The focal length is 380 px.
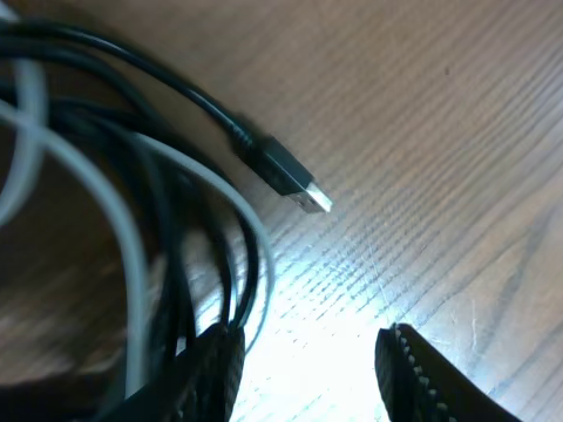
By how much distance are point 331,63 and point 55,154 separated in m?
0.095

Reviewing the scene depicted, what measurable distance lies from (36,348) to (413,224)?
0.141 m

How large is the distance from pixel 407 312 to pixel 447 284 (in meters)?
0.023

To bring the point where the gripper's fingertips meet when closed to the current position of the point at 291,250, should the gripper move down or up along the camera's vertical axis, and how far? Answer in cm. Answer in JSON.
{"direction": "up", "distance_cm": 1.9}

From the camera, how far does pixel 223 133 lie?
131 mm

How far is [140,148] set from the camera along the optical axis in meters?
0.121

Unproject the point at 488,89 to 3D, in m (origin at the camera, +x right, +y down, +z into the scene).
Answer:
(0.091, -0.053, 0.160)

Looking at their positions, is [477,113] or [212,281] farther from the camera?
[477,113]

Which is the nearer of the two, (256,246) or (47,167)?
(47,167)

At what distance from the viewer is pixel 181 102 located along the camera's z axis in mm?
126

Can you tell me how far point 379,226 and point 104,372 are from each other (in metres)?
0.111

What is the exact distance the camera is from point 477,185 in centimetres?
16.5

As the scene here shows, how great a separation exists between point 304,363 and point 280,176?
77 mm

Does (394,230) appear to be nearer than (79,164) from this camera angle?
No

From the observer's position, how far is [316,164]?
0.466 ft

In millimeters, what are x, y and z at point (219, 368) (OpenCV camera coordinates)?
(-14, 36, 88)

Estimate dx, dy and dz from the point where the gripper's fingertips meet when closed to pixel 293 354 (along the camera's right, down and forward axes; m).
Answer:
(-0.002, 0.023, 0.055)

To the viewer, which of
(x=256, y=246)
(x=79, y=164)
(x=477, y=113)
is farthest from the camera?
(x=477, y=113)

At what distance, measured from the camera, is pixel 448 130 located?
15.7 centimetres

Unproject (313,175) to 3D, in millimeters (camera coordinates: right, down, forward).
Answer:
(12, -13, 142)

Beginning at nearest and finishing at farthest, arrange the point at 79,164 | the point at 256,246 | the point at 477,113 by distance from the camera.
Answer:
the point at 79,164 < the point at 256,246 < the point at 477,113

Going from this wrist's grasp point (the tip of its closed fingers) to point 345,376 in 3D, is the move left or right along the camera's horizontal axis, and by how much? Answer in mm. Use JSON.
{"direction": "right", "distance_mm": 20}

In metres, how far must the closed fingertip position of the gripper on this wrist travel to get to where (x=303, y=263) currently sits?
0.053

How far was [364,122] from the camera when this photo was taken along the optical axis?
0.477ft

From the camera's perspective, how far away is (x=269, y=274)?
0.467 feet

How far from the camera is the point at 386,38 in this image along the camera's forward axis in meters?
0.143

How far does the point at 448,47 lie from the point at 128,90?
124 millimetres
